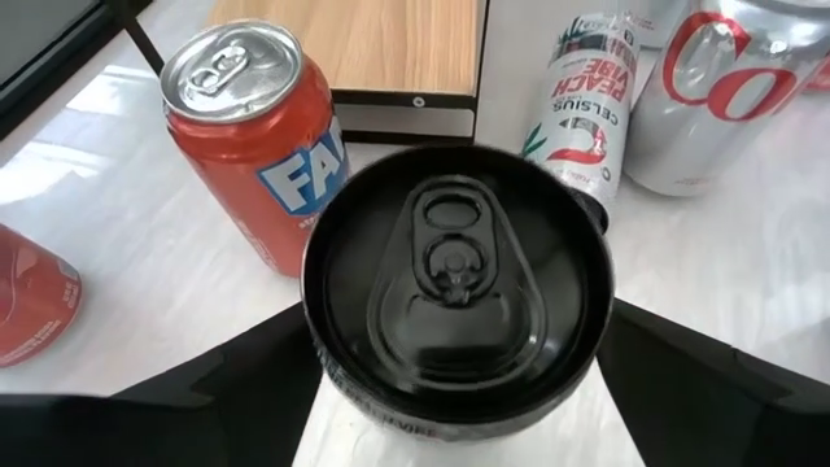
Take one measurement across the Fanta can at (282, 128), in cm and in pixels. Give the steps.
Real size ≈ 6.0 cm
Endpoints: (206, 186), (331, 92)
Size in the image = √((331 − 206)² + (186 − 92)²) = 156 px
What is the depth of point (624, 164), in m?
0.26
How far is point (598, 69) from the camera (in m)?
0.24
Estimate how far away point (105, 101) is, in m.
0.32
